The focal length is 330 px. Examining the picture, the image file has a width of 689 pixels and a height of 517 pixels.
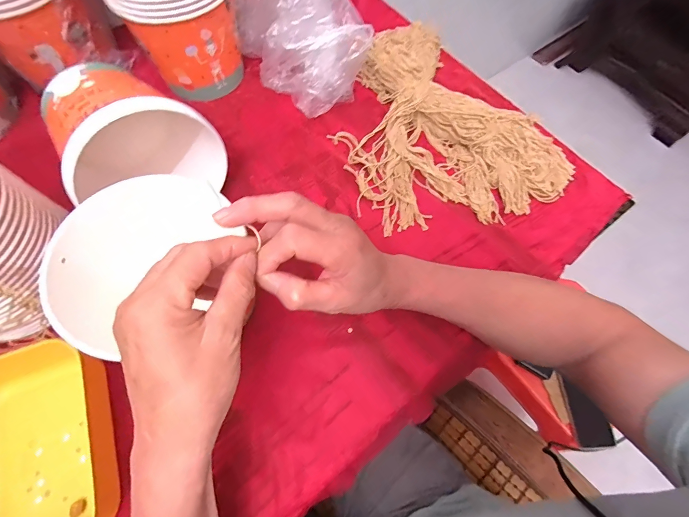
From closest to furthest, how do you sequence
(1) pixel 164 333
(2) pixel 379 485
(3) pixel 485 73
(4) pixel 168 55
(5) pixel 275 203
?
1. (1) pixel 164 333
2. (5) pixel 275 203
3. (4) pixel 168 55
4. (2) pixel 379 485
5. (3) pixel 485 73

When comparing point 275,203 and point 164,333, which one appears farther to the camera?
point 275,203

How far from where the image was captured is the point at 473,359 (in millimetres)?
391

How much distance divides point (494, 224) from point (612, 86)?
73.00 inches

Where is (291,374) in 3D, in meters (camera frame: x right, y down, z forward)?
(-0.062, 0.135, 0.384)

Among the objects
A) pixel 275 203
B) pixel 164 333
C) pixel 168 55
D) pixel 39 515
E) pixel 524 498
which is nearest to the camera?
pixel 164 333

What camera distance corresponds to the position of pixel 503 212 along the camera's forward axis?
0.467m

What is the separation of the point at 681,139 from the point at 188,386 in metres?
2.201

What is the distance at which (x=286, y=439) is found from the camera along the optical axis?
1.171 feet

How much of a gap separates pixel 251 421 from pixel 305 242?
0.229 metres

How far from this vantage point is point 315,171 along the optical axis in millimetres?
494

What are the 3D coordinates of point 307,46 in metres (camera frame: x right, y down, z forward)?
(-0.053, -0.305, 0.474)

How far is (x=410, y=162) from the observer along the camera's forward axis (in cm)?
49.2

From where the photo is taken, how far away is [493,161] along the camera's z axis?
0.481 metres

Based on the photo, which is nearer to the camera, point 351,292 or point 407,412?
point 351,292

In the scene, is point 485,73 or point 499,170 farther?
point 485,73

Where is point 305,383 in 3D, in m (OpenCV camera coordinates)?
(-0.045, 0.144, 0.382)

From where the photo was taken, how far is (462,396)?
67.5 cm

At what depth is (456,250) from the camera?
0.452 meters

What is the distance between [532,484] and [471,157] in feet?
1.915

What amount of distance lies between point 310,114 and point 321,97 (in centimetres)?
3.1

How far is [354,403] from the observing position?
0.376 meters

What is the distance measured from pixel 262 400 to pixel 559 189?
1.609 feet
